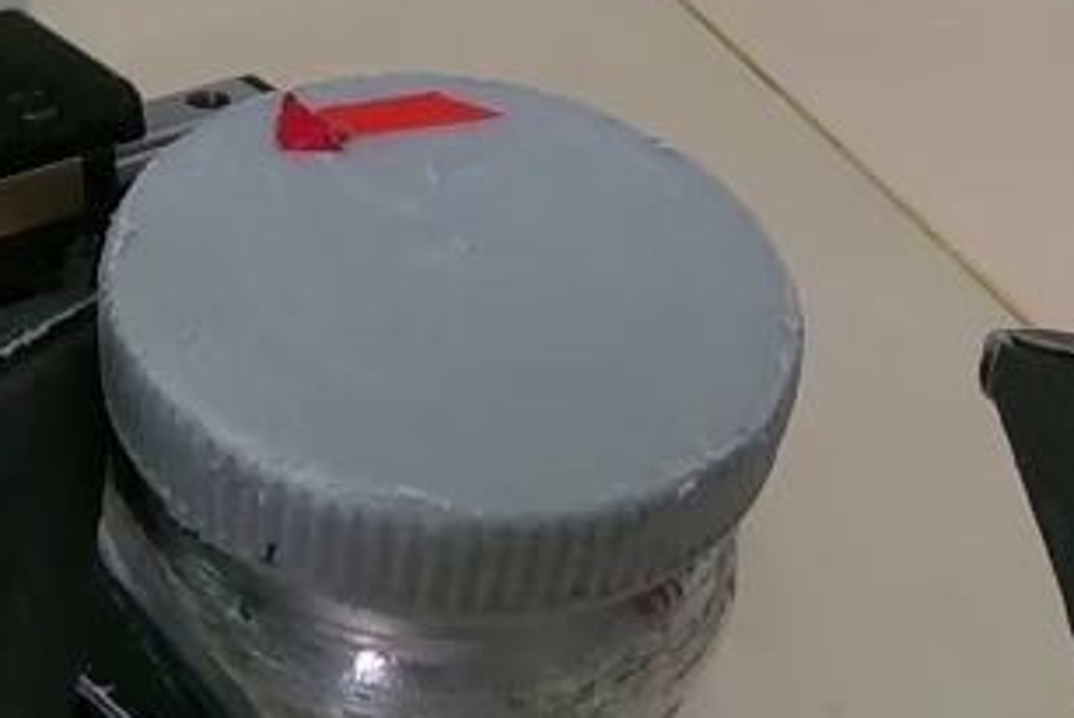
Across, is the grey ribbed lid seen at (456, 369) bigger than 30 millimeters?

yes

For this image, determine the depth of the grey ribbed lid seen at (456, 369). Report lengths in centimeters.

8.4 centimeters

